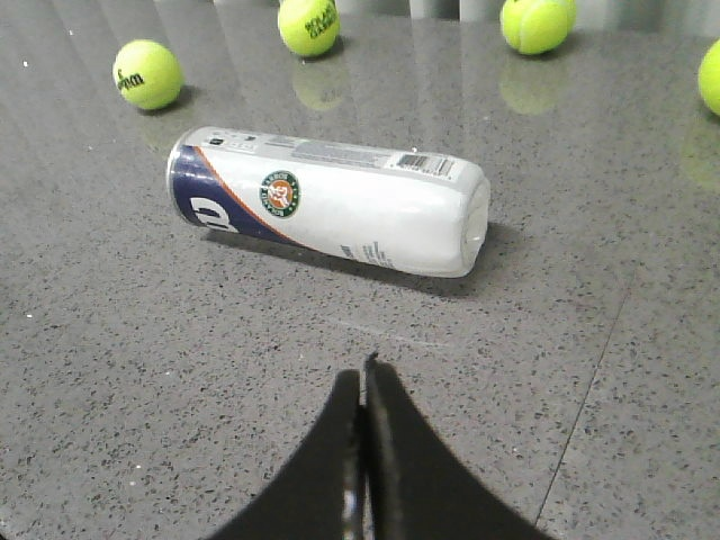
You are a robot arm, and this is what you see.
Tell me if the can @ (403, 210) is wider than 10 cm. No.
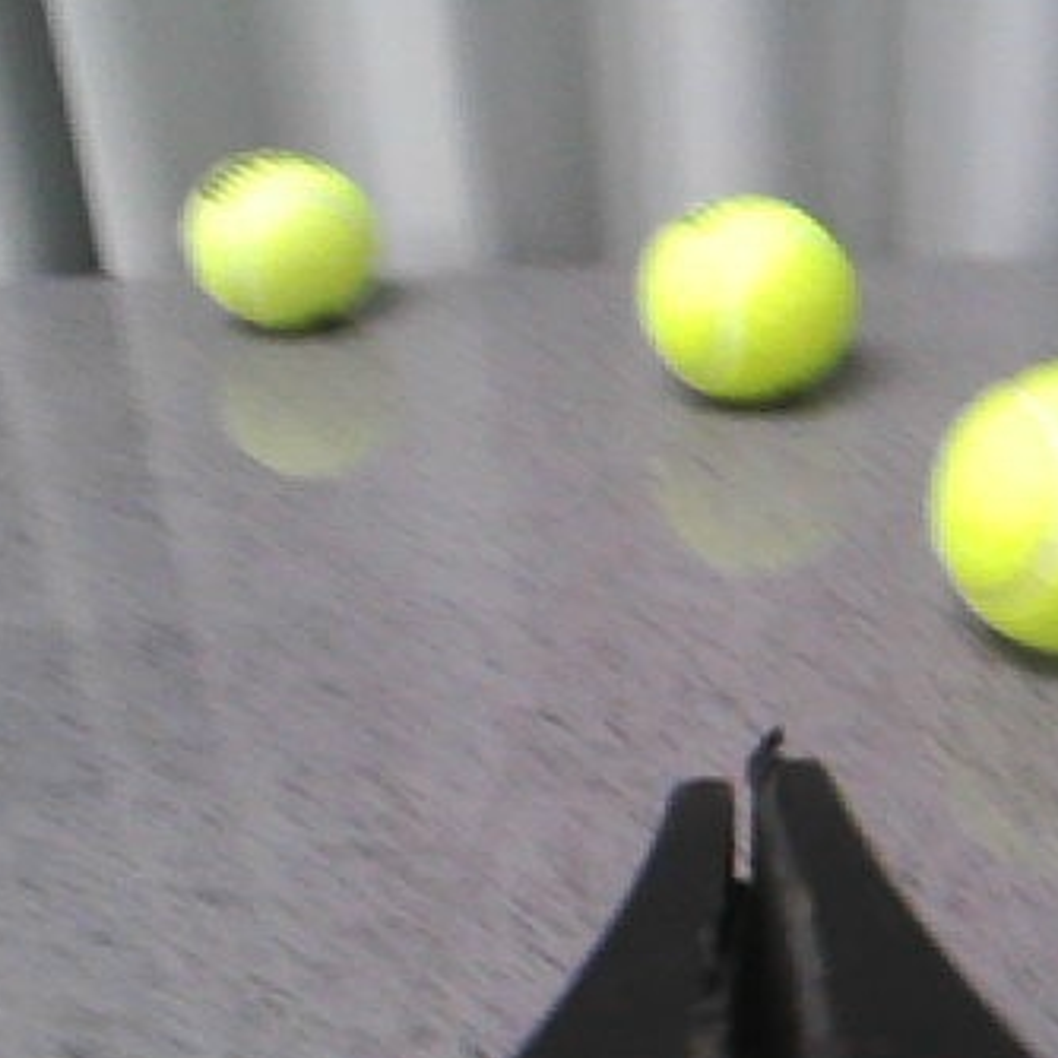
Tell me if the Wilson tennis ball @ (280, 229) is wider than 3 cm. Yes.
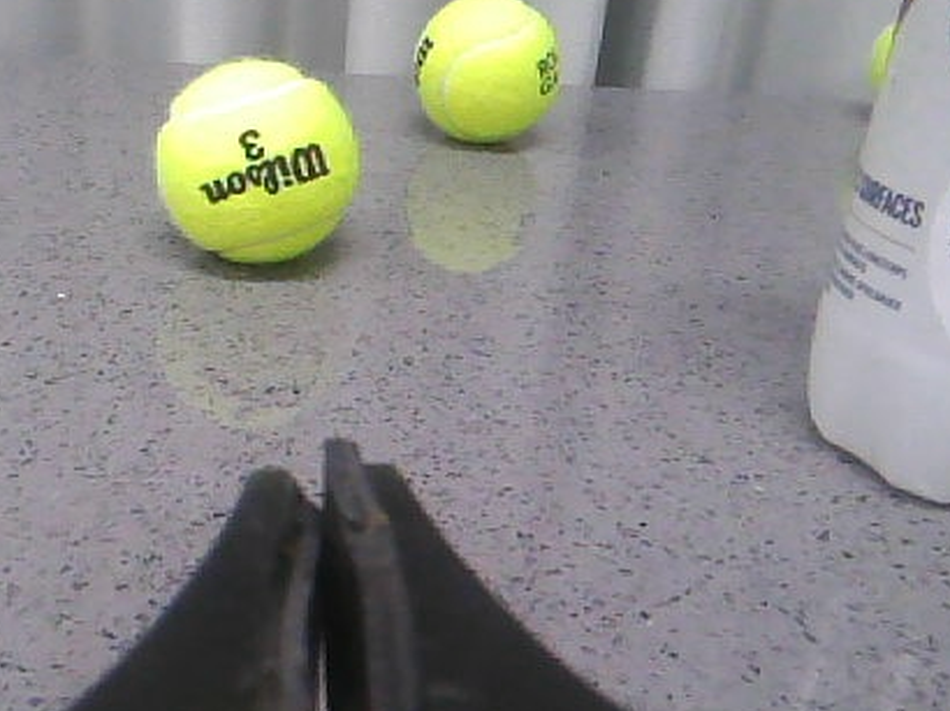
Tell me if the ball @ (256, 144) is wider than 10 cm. No.
